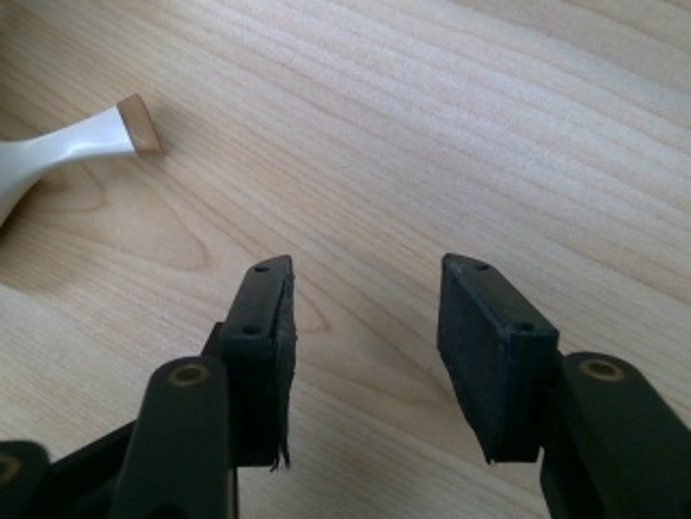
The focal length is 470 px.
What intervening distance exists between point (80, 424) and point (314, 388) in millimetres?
69

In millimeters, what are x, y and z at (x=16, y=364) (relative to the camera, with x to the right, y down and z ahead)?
(-98, 31, 135)

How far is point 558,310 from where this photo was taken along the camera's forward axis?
0.435ft

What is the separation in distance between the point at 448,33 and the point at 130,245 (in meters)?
0.112

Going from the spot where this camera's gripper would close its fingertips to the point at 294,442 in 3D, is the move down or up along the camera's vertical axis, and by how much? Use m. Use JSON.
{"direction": "down", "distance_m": 0.045}

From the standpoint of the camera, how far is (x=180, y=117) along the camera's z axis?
13.8 centimetres

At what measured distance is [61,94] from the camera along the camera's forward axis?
0.139m

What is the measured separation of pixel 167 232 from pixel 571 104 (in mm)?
122

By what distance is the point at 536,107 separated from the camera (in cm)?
13.5

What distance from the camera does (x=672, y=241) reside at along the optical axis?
13.3cm

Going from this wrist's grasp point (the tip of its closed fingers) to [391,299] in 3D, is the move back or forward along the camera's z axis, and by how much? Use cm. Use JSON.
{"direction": "forward", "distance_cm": 2.1}

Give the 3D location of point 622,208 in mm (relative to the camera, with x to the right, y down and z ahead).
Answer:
(78, -14, 134)

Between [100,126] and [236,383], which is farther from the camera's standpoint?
[100,126]

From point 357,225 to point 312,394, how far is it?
50mm

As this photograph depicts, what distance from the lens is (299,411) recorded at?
0.133 m

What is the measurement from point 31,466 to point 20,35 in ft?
0.465

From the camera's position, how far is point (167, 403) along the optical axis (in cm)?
6.2

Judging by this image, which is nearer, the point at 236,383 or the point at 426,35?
the point at 236,383

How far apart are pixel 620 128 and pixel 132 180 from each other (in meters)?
0.142

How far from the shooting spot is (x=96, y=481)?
61mm

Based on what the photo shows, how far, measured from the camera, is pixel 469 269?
0.092m

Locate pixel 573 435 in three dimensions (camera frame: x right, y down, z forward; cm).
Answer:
(3.0, 2.3, 6.3)

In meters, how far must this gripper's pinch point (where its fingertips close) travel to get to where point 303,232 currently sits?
0.032

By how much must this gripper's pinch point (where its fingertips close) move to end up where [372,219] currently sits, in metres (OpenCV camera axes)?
(0.003, -0.018, 0.022)

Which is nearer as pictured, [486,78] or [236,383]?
[236,383]
